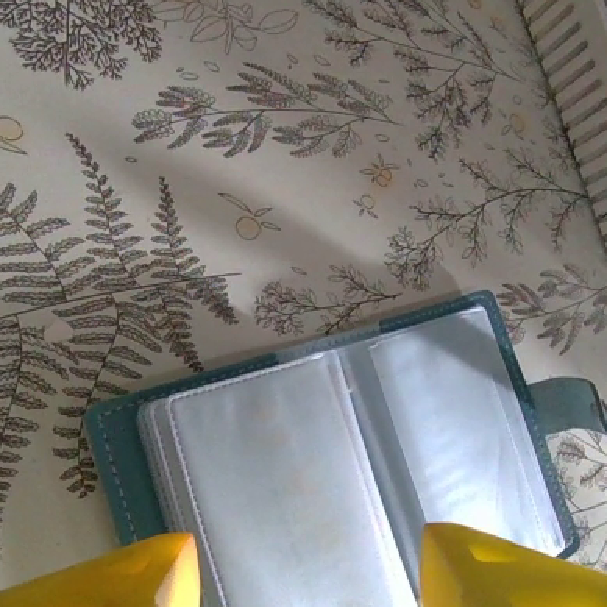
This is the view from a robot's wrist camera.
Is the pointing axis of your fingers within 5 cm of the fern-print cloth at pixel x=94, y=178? no
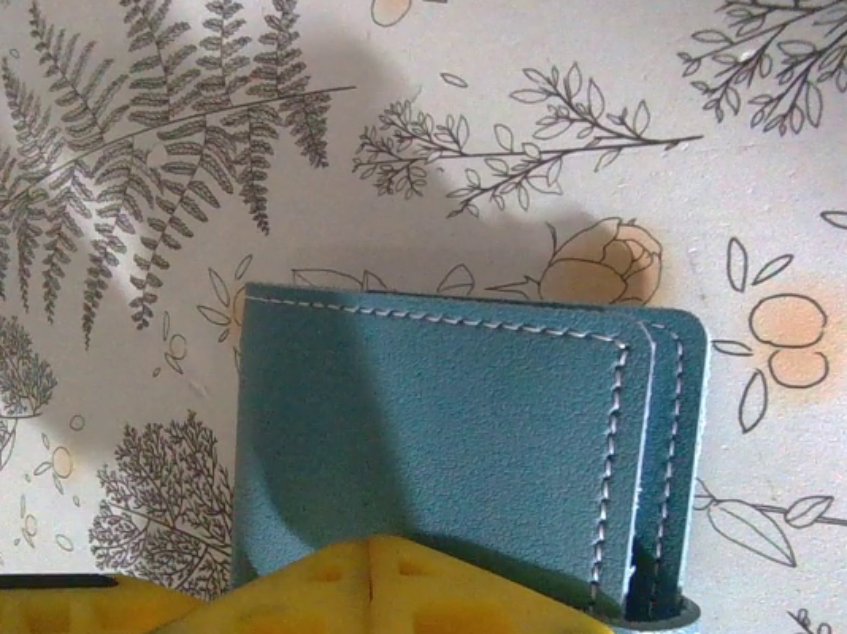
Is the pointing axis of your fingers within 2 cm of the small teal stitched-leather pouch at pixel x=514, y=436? no
